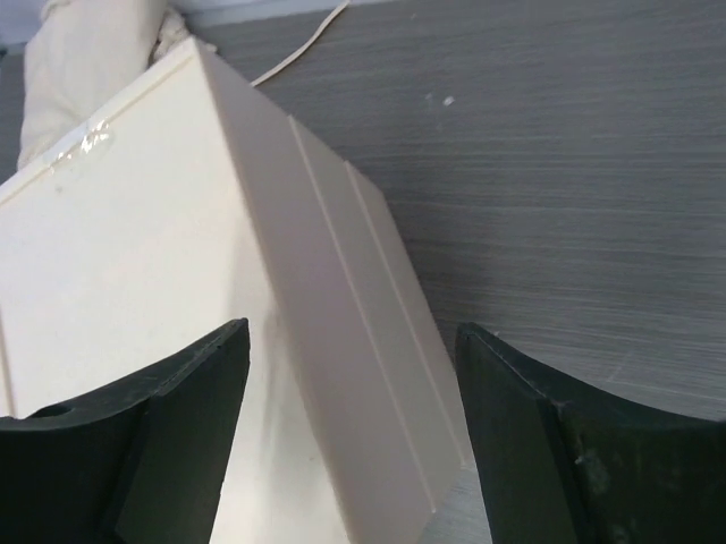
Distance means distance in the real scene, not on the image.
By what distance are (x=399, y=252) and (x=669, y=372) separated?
0.702 feet

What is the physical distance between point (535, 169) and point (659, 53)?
12.0 centimetres

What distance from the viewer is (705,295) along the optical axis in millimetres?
308

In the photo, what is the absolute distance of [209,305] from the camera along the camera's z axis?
6.81 inches

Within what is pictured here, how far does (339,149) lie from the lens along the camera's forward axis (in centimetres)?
43.3

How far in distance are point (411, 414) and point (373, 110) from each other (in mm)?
299

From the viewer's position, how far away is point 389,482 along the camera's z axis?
178 mm

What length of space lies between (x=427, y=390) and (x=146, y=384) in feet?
0.682

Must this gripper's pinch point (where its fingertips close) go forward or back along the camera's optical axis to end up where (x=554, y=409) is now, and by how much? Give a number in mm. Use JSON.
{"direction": "back", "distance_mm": 73}

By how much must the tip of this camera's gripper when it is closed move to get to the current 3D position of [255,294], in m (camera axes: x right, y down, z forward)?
(-0.035, -0.012, 0.015)

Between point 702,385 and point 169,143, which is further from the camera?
point 702,385

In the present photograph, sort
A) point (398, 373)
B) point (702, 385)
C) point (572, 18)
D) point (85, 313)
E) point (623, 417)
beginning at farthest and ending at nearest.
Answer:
1. point (572, 18)
2. point (702, 385)
3. point (398, 373)
4. point (85, 313)
5. point (623, 417)

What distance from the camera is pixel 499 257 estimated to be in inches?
14.34

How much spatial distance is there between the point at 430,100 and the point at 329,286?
26.7cm

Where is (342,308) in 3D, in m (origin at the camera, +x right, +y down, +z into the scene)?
(-0.007, 0.015, 0.209)

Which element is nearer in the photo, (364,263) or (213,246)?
(213,246)

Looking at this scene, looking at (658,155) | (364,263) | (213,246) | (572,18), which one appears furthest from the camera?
(572,18)

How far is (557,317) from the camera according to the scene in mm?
343

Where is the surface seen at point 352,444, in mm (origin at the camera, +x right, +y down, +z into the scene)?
(-2, 62, 163)

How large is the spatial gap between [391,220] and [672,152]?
0.218m

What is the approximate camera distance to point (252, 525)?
15.6cm

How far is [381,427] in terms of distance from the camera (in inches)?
7.59

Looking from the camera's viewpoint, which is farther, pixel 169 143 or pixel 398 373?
pixel 398 373

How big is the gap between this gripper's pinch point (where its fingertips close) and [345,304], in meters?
0.066

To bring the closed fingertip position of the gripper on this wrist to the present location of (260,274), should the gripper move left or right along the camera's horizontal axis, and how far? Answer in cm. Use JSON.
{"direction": "left", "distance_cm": 3.4}

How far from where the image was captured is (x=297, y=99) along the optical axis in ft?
1.504

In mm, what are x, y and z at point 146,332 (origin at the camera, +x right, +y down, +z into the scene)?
(-88, 23, 185)
